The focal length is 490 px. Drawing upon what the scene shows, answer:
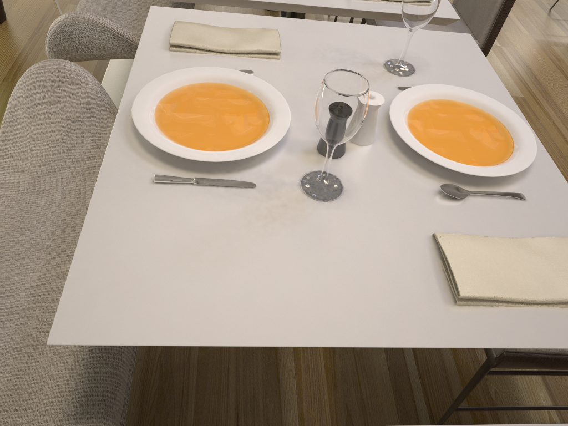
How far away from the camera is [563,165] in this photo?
2.33 m

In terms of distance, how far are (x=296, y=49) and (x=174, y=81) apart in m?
0.37

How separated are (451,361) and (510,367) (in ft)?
1.62

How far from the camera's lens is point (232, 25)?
1.33 m

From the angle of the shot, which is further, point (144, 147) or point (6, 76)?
point (6, 76)

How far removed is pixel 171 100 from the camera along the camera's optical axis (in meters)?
1.03

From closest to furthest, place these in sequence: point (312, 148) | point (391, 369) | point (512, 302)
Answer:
point (512, 302), point (312, 148), point (391, 369)

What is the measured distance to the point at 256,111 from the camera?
1.04 m

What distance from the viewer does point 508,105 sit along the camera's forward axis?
1.21 metres

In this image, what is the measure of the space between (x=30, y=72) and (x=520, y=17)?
3.38 metres

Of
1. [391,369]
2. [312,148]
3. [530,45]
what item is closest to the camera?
[312,148]

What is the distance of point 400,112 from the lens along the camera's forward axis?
42.5 inches

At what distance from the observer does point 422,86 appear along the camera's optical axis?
3.81 feet

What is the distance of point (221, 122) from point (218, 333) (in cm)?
46

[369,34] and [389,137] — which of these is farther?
[369,34]

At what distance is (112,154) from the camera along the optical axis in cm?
92

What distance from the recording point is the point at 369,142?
40.6 inches

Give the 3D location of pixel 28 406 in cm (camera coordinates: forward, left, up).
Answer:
(84, 44, -37)

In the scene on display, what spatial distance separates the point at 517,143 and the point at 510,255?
32 centimetres

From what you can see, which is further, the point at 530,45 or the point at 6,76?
the point at 530,45

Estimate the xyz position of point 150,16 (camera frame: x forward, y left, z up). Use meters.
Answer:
(1.32, 0.36, 0.47)

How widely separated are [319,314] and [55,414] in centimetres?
49

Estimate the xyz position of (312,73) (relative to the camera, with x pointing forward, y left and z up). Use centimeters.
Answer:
(121, -7, 29)
